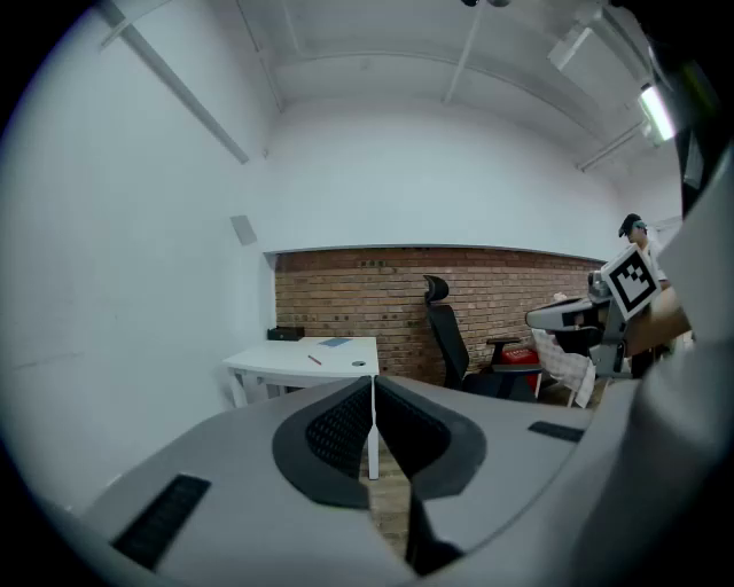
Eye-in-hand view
<question>Taking depth into account, what's the distance between pixel 311,228 and the desk seen at 287,365?
Options: 1.8 ft | 0.7 ft | 3.0 ft | 1.1 ft</question>
<answer>3.0 ft</answer>
<question>What is the distance between the camera and the desk seen at 287,365?
Options: 1.3 ft | 2.5 ft</question>
<answer>2.5 ft</answer>
<question>What is the Euclidean distance between pixel 338,281 and pixel 468,320?
Options: 2.0 ft | 3.6 ft | 1.1 ft | 6.4 ft</question>
<answer>3.6 ft</answer>
<question>is pixel 224,202 further away than 1 ft from cam
Options: Yes | No</question>
<answer>Yes</answer>
